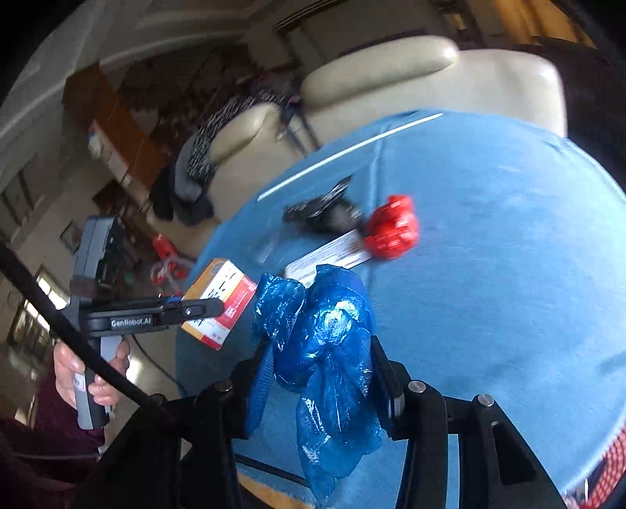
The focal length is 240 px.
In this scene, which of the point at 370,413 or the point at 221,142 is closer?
the point at 370,413

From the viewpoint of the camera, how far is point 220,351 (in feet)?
0.97

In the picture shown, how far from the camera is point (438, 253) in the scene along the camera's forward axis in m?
0.24

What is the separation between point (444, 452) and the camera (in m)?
0.05

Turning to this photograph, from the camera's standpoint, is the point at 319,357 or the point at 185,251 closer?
the point at 319,357

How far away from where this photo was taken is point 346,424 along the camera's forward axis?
85 mm

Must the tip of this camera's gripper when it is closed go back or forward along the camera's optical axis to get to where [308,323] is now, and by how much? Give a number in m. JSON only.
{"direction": "back", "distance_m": 0.022}

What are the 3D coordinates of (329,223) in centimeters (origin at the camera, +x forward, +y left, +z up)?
(31.3, -1.7, 6.8)

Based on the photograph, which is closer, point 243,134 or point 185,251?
point 243,134

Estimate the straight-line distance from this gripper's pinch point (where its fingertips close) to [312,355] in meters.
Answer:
0.03

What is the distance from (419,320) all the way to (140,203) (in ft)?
8.65

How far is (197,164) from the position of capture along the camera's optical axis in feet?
2.94

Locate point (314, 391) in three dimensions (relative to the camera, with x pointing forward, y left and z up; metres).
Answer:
(0.093, 0.001, -0.049)

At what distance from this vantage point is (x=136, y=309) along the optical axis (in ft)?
0.49

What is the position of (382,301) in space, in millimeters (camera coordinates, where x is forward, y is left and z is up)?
(233, -66, -26)

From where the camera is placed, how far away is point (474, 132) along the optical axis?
384mm

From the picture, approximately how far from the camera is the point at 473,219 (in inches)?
9.44

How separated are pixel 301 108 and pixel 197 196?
0.68m

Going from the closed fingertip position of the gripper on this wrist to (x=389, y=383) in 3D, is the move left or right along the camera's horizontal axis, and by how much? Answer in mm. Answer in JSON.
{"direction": "right", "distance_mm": 26}

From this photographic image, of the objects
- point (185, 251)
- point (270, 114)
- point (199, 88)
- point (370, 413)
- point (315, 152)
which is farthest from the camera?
point (199, 88)

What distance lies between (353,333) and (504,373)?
0.13m

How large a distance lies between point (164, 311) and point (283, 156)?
2.795 ft

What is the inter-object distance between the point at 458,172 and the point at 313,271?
283 mm

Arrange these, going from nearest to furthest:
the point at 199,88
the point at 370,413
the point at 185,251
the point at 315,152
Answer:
the point at 370,413
the point at 315,152
the point at 185,251
the point at 199,88

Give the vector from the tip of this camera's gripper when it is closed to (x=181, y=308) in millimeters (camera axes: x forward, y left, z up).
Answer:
(57, 120, 7)

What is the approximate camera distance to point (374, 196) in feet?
1.23

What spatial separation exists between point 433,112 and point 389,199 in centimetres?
56.2
